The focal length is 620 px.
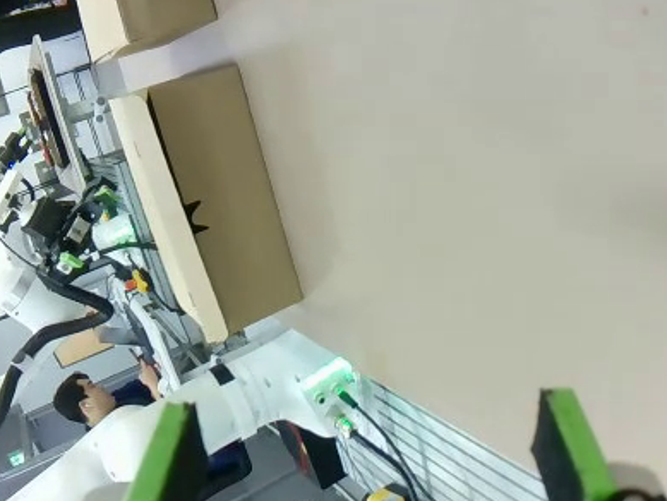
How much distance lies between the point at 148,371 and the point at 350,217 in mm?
2781

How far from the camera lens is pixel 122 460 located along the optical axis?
0.742m

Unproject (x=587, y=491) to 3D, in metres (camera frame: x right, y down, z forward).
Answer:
(0.045, 0.043, 0.098)

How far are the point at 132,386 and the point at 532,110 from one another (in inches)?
128.98

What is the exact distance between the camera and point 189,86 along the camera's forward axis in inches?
20.72

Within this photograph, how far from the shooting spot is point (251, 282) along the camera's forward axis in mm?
590

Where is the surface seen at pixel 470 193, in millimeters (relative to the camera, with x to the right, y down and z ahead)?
(76, -32, 335)

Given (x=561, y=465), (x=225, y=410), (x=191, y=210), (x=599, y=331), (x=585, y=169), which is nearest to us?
(x=561, y=465)

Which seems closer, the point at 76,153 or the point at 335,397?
the point at 335,397

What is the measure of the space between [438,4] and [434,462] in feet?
2.215

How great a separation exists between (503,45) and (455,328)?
0.642 ft

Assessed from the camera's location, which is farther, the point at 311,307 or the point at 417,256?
the point at 311,307

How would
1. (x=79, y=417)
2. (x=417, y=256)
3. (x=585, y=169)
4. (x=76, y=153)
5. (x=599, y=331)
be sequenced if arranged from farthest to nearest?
1. (x=79, y=417)
2. (x=76, y=153)
3. (x=417, y=256)
4. (x=599, y=331)
5. (x=585, y=169)

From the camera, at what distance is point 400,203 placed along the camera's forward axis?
397 millimetres

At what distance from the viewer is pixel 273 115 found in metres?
0.508

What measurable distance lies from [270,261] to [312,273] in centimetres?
5.3

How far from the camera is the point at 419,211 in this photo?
0.383 m

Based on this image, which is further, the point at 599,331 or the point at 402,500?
the point at 402,500

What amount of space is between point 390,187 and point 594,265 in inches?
6.28

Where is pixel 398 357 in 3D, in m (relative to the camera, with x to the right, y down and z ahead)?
(0.052, 0.085, 0.483)

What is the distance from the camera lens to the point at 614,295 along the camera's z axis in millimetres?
271

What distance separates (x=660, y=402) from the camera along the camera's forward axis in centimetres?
26.5

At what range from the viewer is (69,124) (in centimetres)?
207.0
